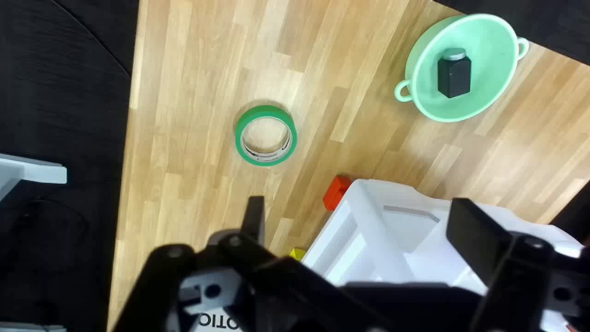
### Which side of the red block at (341, 182) would I tap, right or left as seen in the image, to move it closer to the black bottle at (453, 63)?
Left.

### Turn this picture upside down. Is the red block at (341, 182) then on the left or right of the black bottle at (453, 63)?
Right.

